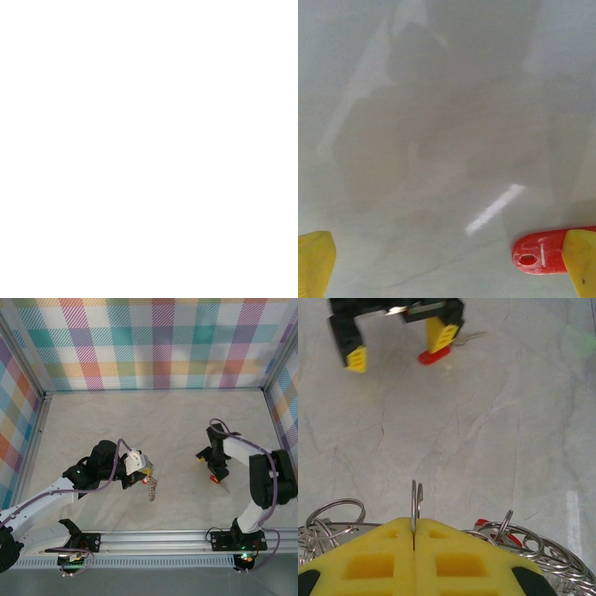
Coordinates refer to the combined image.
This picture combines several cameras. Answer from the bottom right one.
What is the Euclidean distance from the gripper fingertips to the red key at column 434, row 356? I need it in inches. 12.6 inches
